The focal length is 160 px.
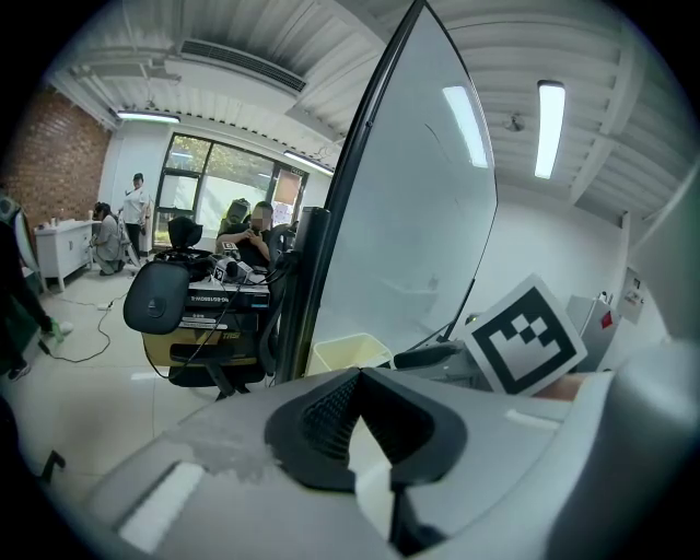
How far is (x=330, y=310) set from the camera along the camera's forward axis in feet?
0.715

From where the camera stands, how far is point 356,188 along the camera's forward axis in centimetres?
16.9

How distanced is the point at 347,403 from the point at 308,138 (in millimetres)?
3742

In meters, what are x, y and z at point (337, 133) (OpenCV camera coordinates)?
(-0.269, -2.809, 2.539)

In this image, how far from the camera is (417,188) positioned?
0.233m

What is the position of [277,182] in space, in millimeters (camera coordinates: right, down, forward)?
(-1575, -2096, 3032)

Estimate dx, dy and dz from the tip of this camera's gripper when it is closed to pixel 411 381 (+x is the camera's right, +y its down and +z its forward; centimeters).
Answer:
(2.5, 0.2, -3.1)

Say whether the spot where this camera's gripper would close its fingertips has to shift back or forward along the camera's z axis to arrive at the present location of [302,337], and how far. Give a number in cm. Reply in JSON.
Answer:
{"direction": "forward", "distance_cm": 7.9}

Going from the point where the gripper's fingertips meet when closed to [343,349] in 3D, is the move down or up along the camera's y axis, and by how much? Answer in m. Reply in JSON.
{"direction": "down", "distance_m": 0.060}

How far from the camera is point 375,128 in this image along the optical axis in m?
0.149

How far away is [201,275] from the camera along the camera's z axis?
1.973 ft

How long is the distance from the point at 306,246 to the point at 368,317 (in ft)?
0.590

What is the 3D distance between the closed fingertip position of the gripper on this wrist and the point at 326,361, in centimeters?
15.2

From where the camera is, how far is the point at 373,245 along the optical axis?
8.75 inches

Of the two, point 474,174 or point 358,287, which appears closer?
point 358,287

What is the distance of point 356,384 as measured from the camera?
92 mm

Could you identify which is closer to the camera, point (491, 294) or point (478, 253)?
point (478, 253)

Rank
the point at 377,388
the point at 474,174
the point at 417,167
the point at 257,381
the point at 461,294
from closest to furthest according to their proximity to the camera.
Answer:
the point at 377,388
the point at 417,167
the point at 474,174
the point at 257,381
the point at 461,294

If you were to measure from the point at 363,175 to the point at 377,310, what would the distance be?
218mm

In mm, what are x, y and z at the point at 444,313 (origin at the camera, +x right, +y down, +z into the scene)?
(434, 154, 704)

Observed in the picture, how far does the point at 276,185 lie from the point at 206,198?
4.677 ft

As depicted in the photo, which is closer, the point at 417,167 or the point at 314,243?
the point at 314,243

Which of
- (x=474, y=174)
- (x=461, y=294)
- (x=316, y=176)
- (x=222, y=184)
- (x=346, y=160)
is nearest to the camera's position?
(x=346, y=160)

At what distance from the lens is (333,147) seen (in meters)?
2.731

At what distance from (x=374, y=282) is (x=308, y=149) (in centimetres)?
382.9

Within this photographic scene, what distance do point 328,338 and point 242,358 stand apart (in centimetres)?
70.4

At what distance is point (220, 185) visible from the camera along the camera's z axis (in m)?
2.372
